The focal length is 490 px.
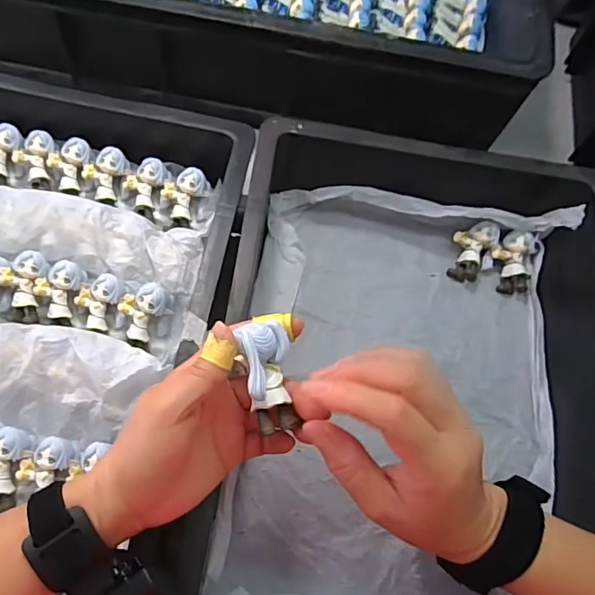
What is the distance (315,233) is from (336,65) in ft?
0.503

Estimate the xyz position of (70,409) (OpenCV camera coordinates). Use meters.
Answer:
(-0.181, 0.089, 0.353)

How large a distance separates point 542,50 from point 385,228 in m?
0.192

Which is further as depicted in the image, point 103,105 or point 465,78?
point 465,78

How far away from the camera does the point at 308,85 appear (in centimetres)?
52.2

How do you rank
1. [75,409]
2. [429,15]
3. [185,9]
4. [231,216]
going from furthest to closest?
[429,15]
[185,9]
[231,216]
[75,409]

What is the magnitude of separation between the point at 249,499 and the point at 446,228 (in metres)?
0.340

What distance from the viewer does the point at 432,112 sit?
541 millimetres

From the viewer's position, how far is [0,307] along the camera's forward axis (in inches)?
15.48

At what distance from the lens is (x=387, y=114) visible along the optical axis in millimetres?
540

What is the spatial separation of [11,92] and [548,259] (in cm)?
53.3

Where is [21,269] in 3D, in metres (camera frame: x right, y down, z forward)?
(-0.235, -0.024, 0.384)

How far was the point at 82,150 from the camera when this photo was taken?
1.473 ft

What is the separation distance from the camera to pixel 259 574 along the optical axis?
362 mm

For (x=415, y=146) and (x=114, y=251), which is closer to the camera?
(x=114, y=251)

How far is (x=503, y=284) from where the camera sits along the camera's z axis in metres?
0.528

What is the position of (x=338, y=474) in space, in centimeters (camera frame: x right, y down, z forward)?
(2.0, 9.3, 24.8)

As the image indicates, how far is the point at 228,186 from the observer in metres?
0.420

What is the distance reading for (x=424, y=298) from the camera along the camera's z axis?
51.0cm

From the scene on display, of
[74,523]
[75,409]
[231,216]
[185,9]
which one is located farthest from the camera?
[185,9]

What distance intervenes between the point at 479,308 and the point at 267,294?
0.208 metres

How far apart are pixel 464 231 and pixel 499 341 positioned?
0.117m

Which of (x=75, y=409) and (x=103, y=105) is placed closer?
(x=75, y=409)
